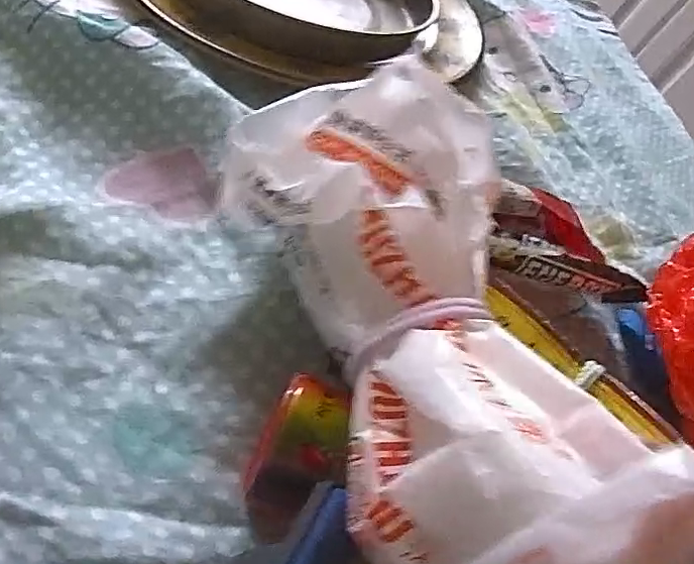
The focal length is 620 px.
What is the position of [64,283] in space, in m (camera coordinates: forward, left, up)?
(0.158, 0.078, 0.001)

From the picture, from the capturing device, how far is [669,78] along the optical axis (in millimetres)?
877

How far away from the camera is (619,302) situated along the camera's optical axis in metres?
0.227

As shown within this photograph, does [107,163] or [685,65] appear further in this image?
[685,65]

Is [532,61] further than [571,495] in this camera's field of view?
Yes

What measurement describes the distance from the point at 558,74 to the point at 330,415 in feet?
0.968

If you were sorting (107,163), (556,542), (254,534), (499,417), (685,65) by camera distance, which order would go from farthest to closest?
1. (685,65)
2. (107,163)
3. (254,534)
4. (499,417)
5. (556,542)

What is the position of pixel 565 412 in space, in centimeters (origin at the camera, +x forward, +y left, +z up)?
(10.3, -3.8, -2.3)

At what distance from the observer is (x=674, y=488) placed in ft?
0.262

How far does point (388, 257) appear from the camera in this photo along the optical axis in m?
0.134

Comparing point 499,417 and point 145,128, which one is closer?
point 499,417

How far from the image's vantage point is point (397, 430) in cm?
11.1

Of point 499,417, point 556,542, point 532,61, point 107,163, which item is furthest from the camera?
point 532,61

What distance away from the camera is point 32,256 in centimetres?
15.7

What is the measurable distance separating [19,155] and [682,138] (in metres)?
0.390

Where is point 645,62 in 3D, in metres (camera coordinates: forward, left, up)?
(0.917, -0.479, 0.387)

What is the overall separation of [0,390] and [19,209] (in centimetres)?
5.2

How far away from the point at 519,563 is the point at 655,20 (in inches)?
41.73

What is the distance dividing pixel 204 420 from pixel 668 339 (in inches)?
5.50

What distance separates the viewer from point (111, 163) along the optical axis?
0.187 metres

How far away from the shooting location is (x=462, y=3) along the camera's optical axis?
32.8cm

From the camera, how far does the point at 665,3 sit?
2.856 feet

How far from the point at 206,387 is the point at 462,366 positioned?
75 mm
